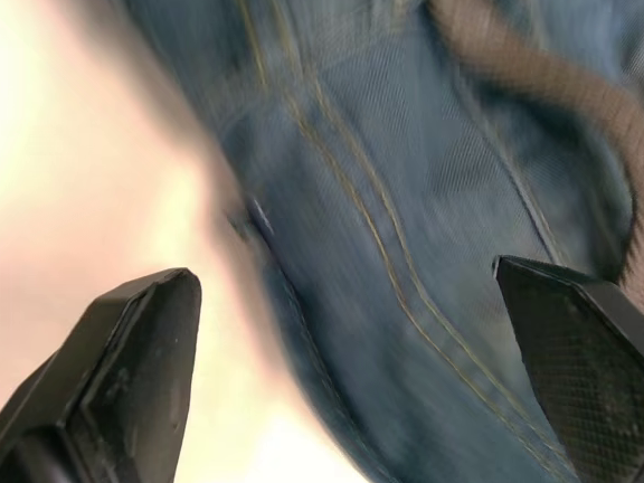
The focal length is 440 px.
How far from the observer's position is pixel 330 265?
0.112m

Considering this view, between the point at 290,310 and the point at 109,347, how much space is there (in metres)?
0.054

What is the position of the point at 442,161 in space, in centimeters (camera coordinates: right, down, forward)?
(3.4, -2.3, 12.6)

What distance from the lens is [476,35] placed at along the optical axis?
0.124 metres

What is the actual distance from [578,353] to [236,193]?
77 mm

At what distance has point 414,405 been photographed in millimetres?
123

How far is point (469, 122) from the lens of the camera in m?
0.129

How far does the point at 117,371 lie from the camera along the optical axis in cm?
6.1

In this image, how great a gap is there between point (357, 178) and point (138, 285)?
0.059 metres

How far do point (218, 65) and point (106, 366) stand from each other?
7.0cm

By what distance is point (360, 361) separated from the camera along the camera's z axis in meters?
0.119

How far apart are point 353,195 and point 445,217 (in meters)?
0.030

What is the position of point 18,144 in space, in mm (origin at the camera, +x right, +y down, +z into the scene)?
(-73, -23, 104)

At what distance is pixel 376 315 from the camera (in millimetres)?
118

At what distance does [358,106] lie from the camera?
0.114 m

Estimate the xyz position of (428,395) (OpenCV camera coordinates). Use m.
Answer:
(0.030, 0.043, 0.124)

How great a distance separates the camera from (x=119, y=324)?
0.066m

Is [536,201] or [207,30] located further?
[536,201]

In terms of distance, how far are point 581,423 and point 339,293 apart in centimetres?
5.9
